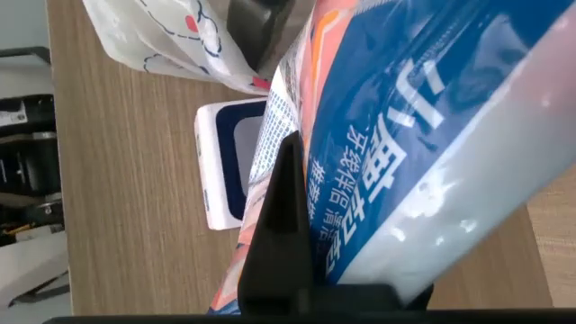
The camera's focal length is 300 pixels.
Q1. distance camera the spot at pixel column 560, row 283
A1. Around 33 centimeters.

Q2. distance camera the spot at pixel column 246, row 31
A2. Around 23 centimeters.

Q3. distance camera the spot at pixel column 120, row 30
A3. Around 23 centimeters.

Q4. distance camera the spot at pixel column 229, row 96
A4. Around 28 centimeters.

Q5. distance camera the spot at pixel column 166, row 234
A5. Around 24 centimeters.

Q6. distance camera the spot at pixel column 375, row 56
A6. Around 6 centimeters.

